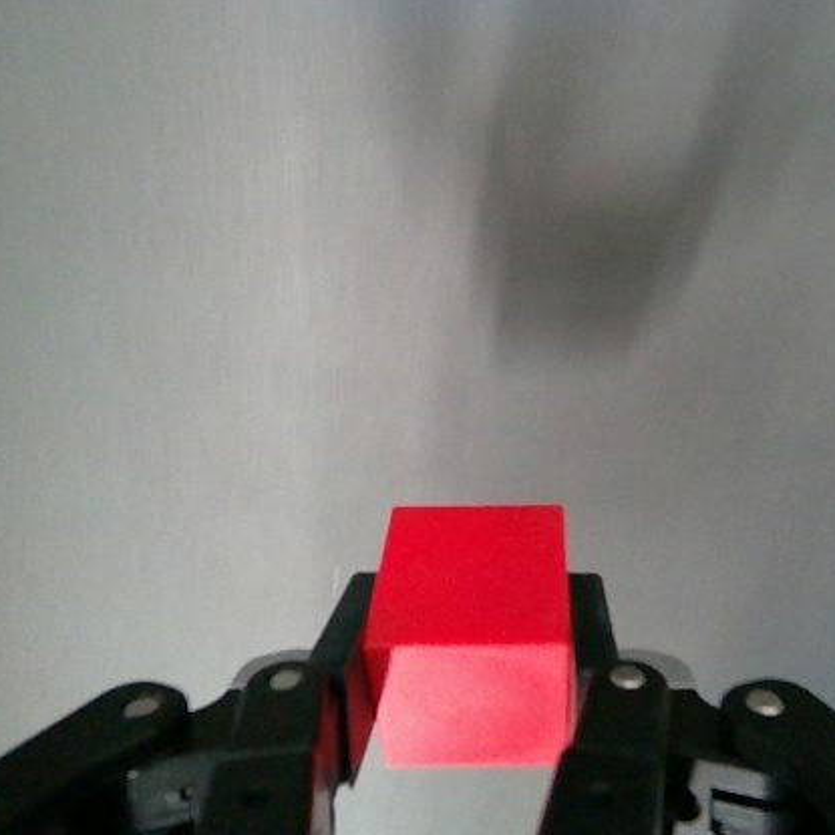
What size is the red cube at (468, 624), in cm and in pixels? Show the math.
True span ~ 4.5 cm
Opposite edges: (467, 509), (471, 766)
Apparent span = sqrt((471 - 467)**2 + (766 - 509)**2) = 257 px
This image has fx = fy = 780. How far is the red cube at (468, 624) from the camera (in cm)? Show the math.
Distance from the camera = focal length * true span / apparent span = 780 * 4.5 / 257 = 13.7 cm
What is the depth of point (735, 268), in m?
0.19
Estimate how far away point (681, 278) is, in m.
0.20
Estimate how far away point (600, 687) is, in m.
0.11
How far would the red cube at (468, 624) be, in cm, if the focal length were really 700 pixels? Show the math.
Distance from the camera = focal length * true span / apparent span = 700 * 4.5 / 257 = 12.3 cm
